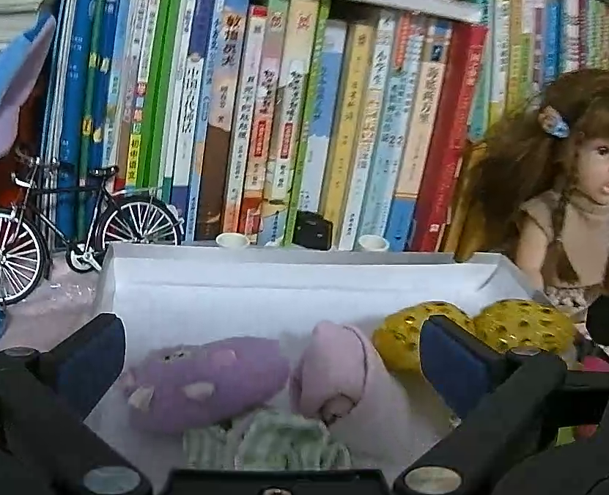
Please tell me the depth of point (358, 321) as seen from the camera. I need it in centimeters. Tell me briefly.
Point (358, 321) appears at a camera distance of 36.7 cm.
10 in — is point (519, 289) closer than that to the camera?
no
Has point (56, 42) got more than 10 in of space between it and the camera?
yes
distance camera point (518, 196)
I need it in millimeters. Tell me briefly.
Point (518, 196) has a depth from the camera of 432 mm.
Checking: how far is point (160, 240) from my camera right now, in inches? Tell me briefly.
Point (160, 240) has a depth from the camera of 16.5 in.
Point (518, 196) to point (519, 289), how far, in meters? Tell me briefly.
A straight line from point (518, 196) to point (519, 289) would be 0.083 m long.
